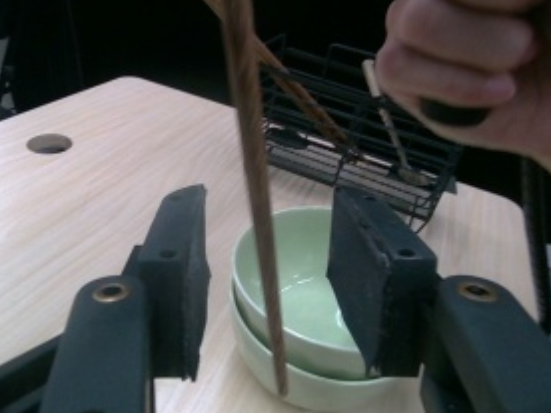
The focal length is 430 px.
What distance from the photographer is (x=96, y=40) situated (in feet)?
4.691

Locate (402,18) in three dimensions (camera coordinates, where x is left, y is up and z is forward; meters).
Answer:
(-0.042, 0.063, 0.148)

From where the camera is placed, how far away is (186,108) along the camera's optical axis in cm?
61.8

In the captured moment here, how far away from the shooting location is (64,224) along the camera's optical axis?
36.9cm

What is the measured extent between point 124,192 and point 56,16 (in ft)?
4.102

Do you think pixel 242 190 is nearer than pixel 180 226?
No

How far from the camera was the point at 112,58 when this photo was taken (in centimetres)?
144.3

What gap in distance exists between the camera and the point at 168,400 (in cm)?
26.3

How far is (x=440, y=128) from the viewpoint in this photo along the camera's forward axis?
172 mm

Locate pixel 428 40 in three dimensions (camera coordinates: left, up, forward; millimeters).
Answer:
(-50, 55, 147)

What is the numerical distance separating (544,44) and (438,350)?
0.135 metres

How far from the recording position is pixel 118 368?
0.175 feet

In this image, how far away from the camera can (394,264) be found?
78 millimetres

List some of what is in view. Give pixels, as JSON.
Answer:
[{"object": "chopstick", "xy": [252, 172]}]

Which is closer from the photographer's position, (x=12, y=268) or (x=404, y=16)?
(x=404, y=16)

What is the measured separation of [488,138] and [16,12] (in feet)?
3.455

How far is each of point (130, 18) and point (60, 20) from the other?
0.257 m
